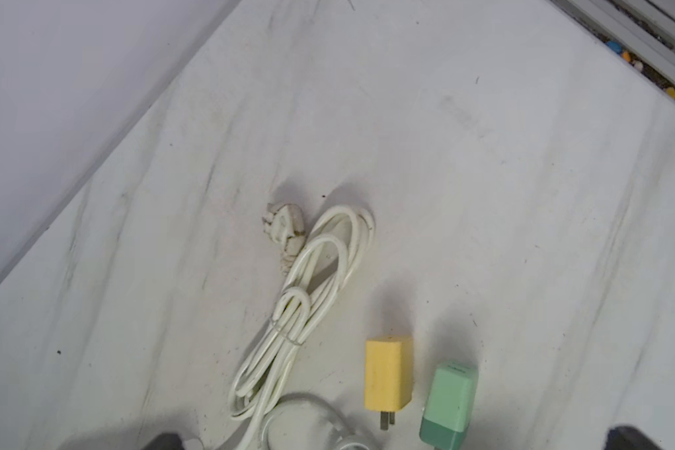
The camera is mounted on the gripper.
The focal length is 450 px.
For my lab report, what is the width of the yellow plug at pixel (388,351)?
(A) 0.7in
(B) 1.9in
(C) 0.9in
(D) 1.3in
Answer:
D
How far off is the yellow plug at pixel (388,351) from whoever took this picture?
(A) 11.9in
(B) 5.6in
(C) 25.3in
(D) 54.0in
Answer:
A
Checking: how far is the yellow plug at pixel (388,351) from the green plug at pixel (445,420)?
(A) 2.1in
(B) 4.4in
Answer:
A
